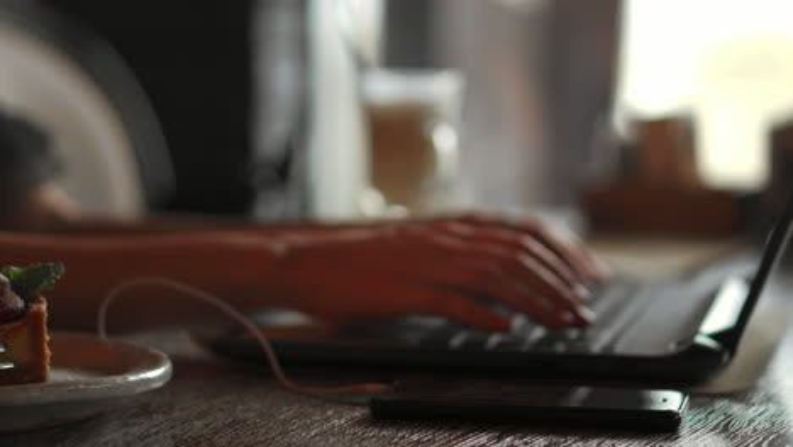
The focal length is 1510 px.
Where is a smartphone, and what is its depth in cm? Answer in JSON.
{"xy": [532, 403], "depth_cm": 65.6}
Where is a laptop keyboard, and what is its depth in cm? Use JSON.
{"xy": [544, 339], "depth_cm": 76.5}
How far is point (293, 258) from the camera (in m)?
0.872
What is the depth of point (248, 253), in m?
0.876
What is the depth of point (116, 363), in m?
0.688
